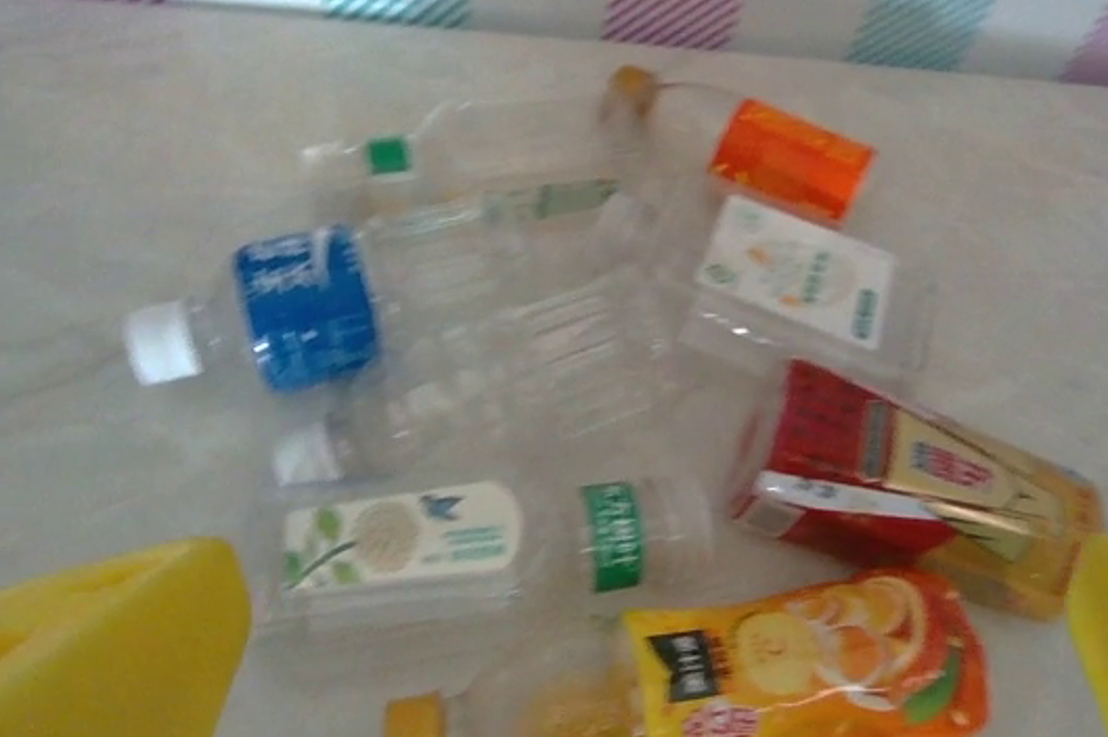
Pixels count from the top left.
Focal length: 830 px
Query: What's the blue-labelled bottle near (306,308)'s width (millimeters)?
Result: Around 61 millimeters
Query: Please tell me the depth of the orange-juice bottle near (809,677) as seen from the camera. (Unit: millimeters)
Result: Around 271 millimeters
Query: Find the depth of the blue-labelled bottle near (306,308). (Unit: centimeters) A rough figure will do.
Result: Around 32 centimeters
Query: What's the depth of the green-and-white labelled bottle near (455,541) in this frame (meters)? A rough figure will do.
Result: Around 0.28 meters
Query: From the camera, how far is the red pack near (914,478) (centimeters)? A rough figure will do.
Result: Around 32 centimeters
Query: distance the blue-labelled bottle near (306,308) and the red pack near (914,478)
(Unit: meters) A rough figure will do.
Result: Around 0.24 meters
